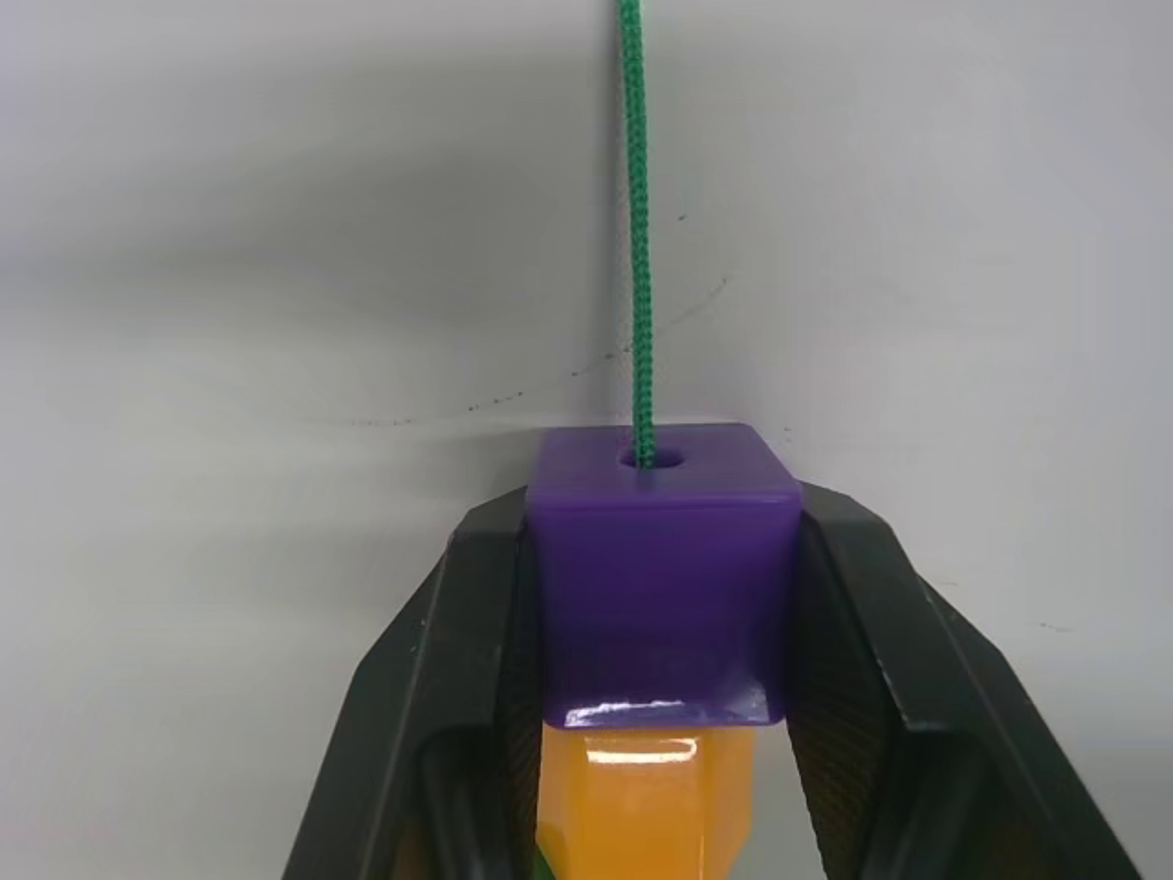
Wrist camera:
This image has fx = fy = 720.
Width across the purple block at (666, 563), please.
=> 27 mm wide.
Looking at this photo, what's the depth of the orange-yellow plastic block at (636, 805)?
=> The camera is 92 mm from the orange-yellow plastic block at (636, 805).
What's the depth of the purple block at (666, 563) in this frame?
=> Roughly 76 mm from the viewpoint.
